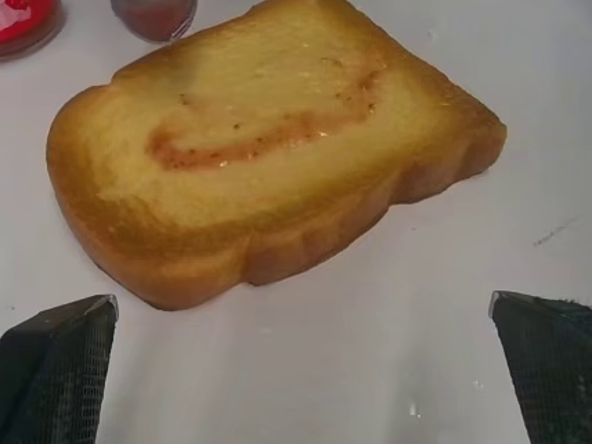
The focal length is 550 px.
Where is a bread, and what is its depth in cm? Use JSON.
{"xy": [239, 152], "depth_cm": 17.5}
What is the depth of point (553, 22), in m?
0.236
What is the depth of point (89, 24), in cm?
25.4
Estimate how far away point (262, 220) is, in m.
0.159
